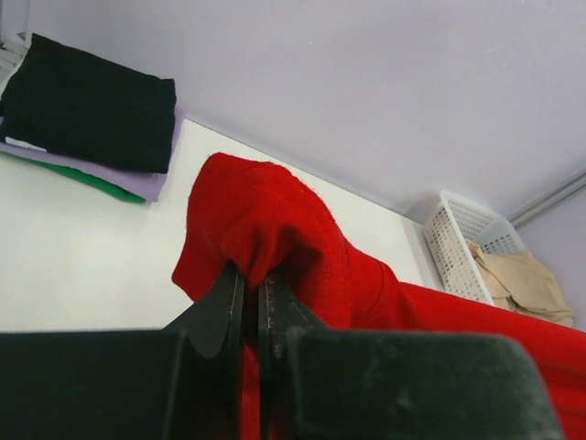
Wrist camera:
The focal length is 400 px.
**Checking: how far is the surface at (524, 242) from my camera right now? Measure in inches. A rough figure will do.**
The surface at (524, 242) sits 41 inches from the camera.

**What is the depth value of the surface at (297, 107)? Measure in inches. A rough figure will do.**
The surface at (297, 107) sits 31 inches from the camera.

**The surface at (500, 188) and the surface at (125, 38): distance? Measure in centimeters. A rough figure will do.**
distance from the surface at (500, 188) to the surface at (125, 38) is roughly 88 centimeters

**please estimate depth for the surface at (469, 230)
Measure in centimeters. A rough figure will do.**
The estimated depth of the surface at (469, 230) from the camera is 106 centimeters.

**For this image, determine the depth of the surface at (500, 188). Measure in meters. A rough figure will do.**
The camera sees the surface at (500, 188) at a depth of 0.98 meters.

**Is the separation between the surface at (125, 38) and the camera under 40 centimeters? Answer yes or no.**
no

